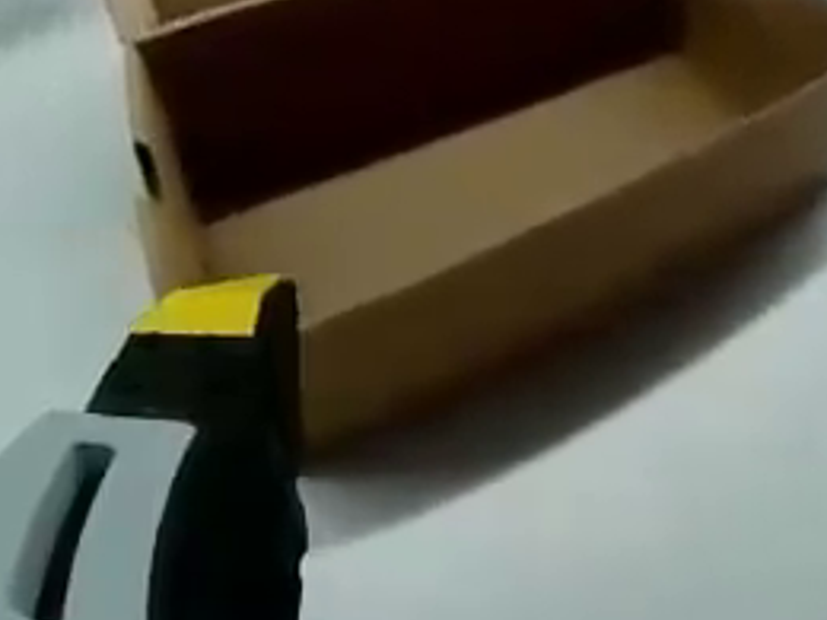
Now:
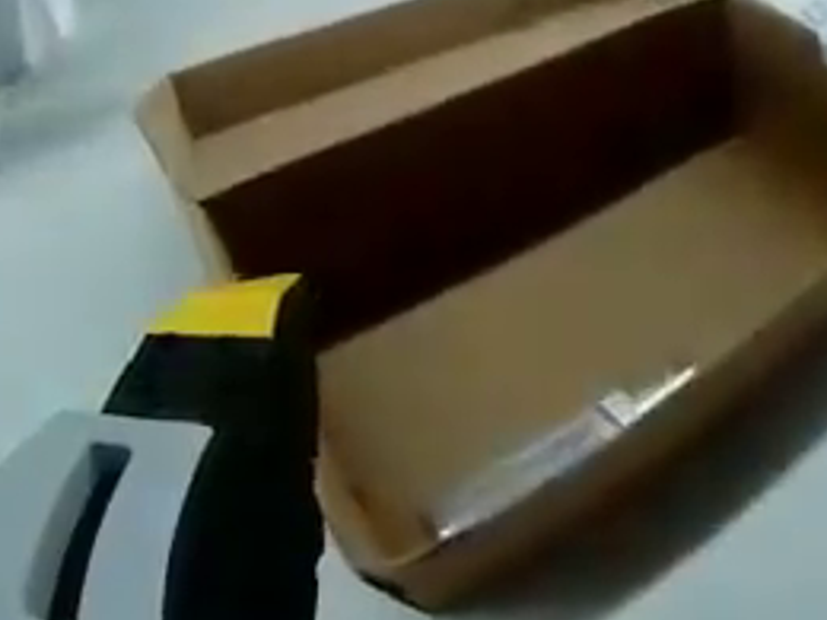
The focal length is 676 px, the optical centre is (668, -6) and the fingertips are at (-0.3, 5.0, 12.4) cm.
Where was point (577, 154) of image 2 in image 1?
[504, 47]
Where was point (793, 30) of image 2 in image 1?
out of view
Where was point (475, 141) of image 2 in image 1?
[400, 16]
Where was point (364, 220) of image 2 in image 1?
[296, 86]
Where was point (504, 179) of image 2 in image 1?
[429, 61]
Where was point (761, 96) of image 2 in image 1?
[695, 13]
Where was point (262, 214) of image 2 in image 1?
[197, 66]
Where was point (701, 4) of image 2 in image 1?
out of view
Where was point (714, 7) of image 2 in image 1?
out of view
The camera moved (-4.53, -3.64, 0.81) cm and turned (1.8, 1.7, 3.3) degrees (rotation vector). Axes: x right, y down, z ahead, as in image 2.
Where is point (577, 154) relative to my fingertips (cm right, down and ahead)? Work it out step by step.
Same point in image 1: (504, 47)
Lens distortion: small
Without the rotation = (504, 47) rotated by (-1.8, -1.7, -3.3) degrees = (486, 79)
Shift in x = 486 - 577 = -91 px
Pixels from centre = 486 - 668 = -182 px
Depth = (focal length · move right - pixels from centre · move ahead) / shift = (676 · (-4.53) - (-182) · 0.81) / (-91) = (-3062.28 - (-147.42)) / (-91) = -2914.86 / (-91) = 32.0 cm
Right of the camera ≈ -4.4 cm
Down from the camera ≈ 7.7 cm
From the fingertips = (right, down, depth) - fingertips = (-4.4, 7.7, 32.0) - (-0.3, 5.0, 12.4) = (-4.1, 2.7, 19.6) cm
Between the fingers? no
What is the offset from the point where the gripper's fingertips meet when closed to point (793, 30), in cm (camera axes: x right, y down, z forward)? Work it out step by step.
Same point in image 1: out of view, so can't triangulate
Depth by eye ≈ 34.2 cm
Right of the camera = (x - centre x) · depth / focal length = (793 - 668) · 34.2 / 676 = 6.3 cm
Down from the camera = (y - centre y) · depth / focal length = (30 - (-6)) · 34.2 / 676 = 1.8 cm
From the fingertips = (right, down, depth) - fingertips = (6.3, 1.8, 34.2) - (-0.3, 5.0, 12.4) = (6.6, -3.2, 21.8) cm
Between the fingers? no
